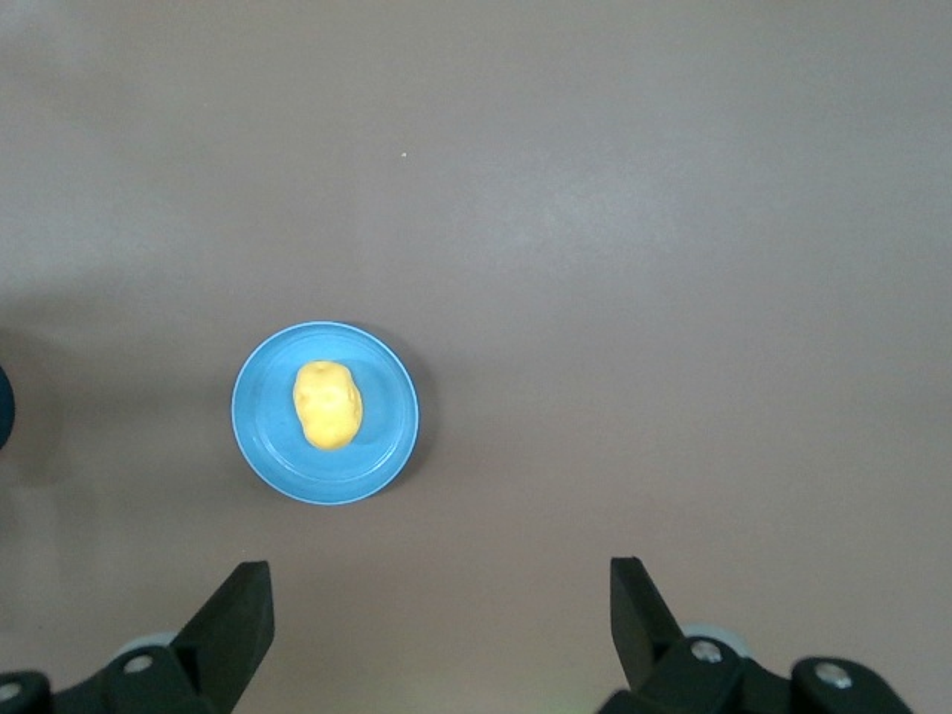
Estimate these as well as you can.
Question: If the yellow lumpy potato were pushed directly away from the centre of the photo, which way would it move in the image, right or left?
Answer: left

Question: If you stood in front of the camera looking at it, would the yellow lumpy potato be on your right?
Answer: yes

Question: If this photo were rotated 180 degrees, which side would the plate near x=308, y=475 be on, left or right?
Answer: right

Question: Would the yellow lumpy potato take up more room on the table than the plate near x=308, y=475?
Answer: no

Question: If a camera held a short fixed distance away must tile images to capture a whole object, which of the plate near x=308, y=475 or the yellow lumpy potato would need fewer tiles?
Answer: the yellow lumpy potato

